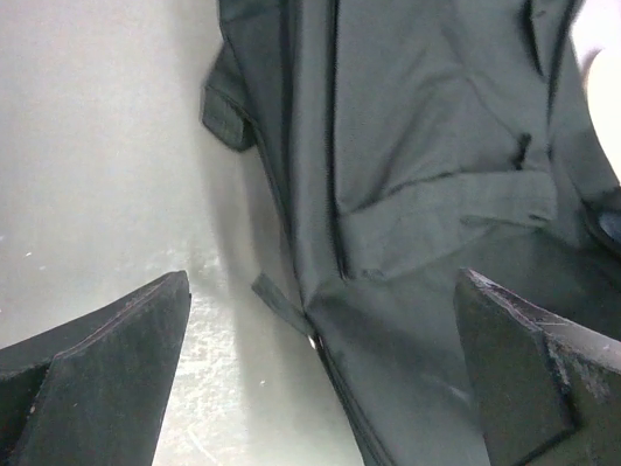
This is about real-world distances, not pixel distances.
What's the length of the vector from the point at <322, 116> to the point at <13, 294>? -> distance from the point at <322, 116> to the point at <13, 294> is roughly 17.4 centimeters
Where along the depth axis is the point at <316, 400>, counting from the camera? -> The range from the camera to the point at <316, 400> is 31.4 centimeters.
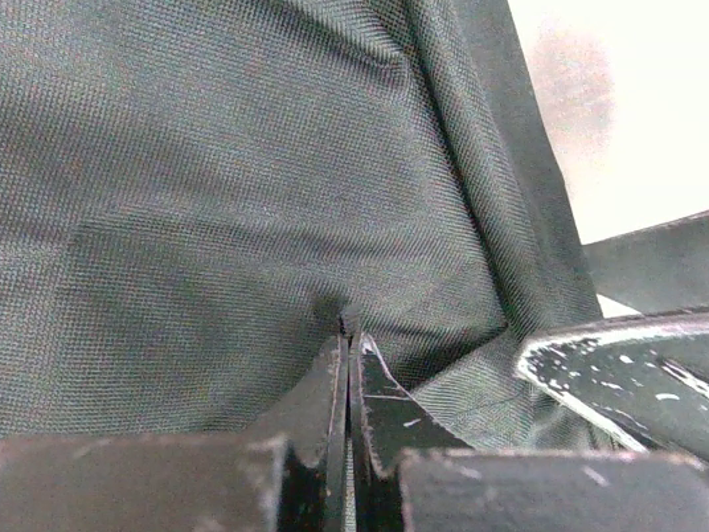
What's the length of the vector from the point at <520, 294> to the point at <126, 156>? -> distance from the point at <520, 294> to the point at <126, 156> is roughly 11.8 centimeters
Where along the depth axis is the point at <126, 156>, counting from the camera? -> The range from the camera to the point at <126, 156> is 12.1 centimeters.
